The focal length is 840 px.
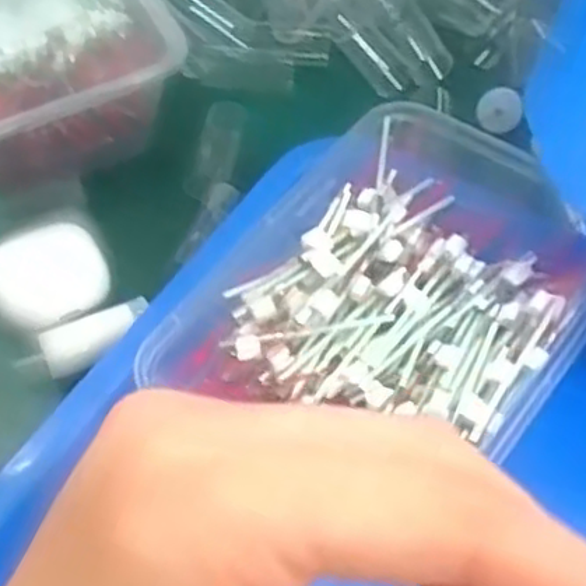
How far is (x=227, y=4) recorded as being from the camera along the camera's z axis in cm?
47.2

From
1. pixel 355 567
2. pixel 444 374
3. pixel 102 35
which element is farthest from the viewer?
pixel 102 35

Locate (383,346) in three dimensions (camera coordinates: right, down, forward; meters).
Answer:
(0.032, 0.020, 0.309)

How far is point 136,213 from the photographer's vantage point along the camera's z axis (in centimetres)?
38.5

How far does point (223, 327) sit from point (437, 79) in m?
0.209

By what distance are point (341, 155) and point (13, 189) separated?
16.5 cm

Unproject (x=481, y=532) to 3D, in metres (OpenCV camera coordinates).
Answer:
(0.025, 0.032, 0.114)

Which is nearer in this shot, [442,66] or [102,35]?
[102,35]

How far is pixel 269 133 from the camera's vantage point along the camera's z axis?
0.420 meters

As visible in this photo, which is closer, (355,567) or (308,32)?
(355,567)

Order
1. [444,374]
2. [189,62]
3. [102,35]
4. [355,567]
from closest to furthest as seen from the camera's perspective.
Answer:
1. [355,567]
2. [444,374]
3. [102,35]
4. [189,62]

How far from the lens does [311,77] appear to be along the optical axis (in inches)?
17.75

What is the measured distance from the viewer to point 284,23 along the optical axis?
0.462 m

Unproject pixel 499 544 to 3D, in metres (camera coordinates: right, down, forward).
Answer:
(0.028, 0.034, 0.115)

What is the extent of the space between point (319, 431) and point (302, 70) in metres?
0.354

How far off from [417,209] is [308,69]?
0.156m

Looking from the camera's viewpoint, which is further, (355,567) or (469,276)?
(469,276)

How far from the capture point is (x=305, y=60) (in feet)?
1.497

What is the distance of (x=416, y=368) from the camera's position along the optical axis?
11.95 inches

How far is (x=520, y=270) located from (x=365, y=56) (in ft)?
0.604

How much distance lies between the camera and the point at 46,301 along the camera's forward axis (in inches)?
13.68

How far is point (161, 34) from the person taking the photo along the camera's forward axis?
0.387 metres

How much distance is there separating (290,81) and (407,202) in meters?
0.146
